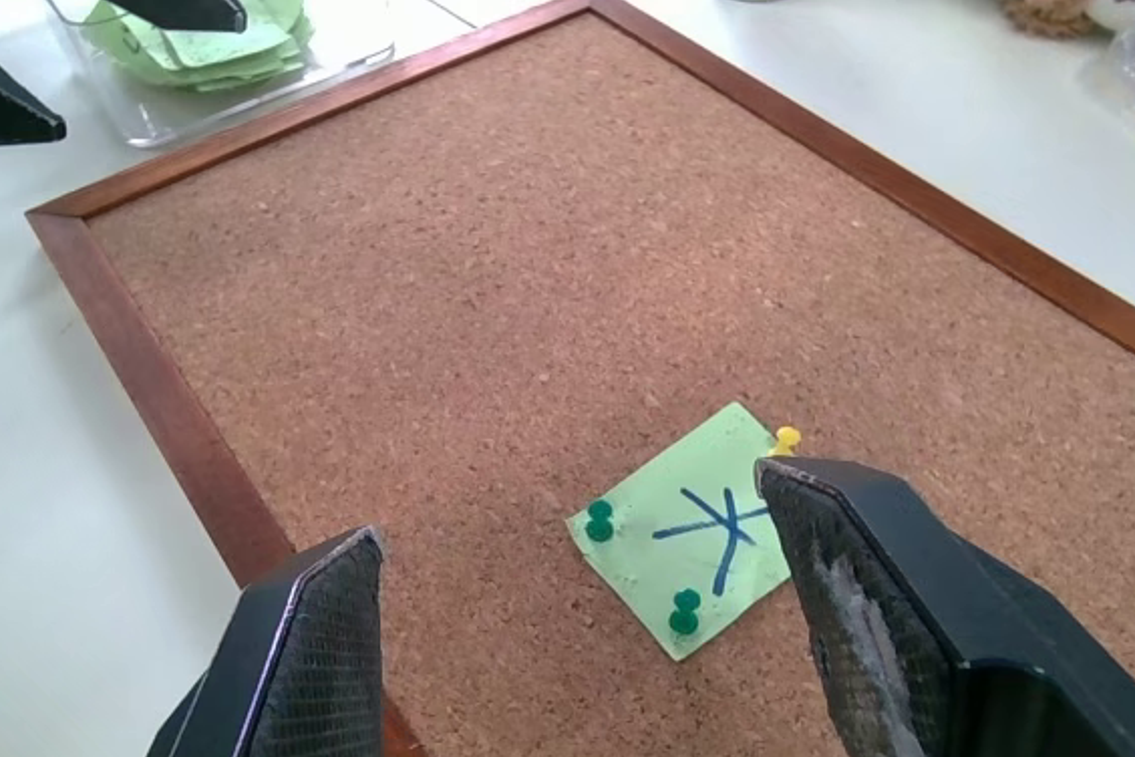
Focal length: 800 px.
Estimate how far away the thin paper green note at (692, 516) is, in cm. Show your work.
Physical size ≈ 5.3 cm
Edge pixels: (652, 460), (754, 600)
Size in pixels = √((754 − 652)² + (600 − 460)²) = 173 px
Depth = focal length × physical size ÷ size in pixels = 800 × 5.3 ÷ 173 = 24.5 cm
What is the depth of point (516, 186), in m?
0.324
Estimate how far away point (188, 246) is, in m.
0.303
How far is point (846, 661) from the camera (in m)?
0.078
